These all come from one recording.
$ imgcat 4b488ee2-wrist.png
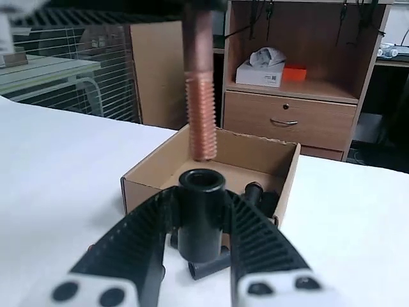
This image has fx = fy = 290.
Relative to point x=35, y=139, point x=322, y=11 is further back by 30.3 inches.
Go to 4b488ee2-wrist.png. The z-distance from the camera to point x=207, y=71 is 4.1 inches.
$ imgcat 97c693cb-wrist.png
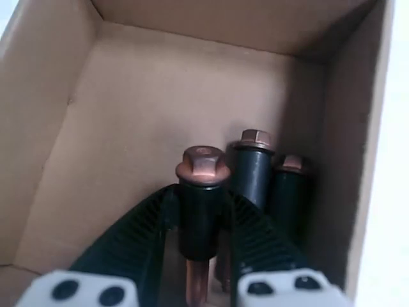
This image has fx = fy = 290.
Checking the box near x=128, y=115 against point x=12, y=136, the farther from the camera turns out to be the box near x=128, y=115.
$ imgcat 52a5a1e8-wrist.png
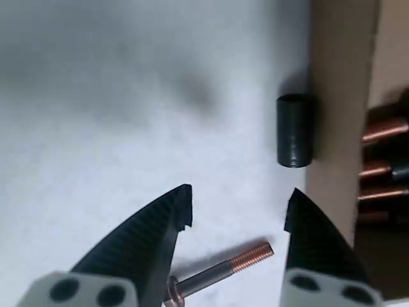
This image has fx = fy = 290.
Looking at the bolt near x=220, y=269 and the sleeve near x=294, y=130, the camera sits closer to the sleeve.
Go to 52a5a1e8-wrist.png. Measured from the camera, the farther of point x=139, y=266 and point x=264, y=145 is point x=264, y=145.
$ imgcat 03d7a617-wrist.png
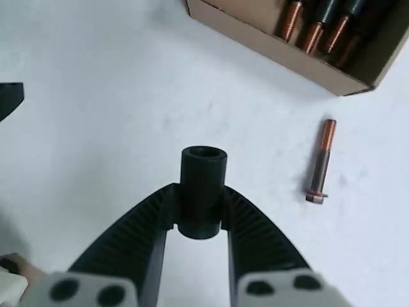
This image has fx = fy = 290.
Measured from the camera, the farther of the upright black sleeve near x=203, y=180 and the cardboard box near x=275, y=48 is the cardboard box.
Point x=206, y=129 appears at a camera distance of 10.1 inches.
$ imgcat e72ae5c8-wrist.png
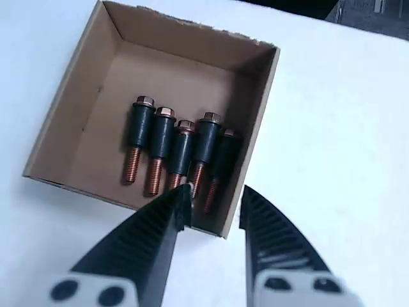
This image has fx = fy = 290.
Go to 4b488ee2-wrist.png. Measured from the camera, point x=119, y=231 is 3.9 inches away.
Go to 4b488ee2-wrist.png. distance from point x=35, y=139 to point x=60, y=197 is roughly 6.6 inches
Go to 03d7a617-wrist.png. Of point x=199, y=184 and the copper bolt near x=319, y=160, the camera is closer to point x=199, y=184.
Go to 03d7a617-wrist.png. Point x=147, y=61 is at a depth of 9.8 inches.
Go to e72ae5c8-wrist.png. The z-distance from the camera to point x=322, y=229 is 9.7 inches.
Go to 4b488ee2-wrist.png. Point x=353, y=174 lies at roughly 14.7 inches from the camera.
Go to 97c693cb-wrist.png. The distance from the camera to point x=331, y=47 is 6.0 inches.
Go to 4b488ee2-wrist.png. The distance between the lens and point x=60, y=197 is 12.1 inches.
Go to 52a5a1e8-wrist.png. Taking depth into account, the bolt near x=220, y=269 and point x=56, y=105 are 5.3 inches apart.
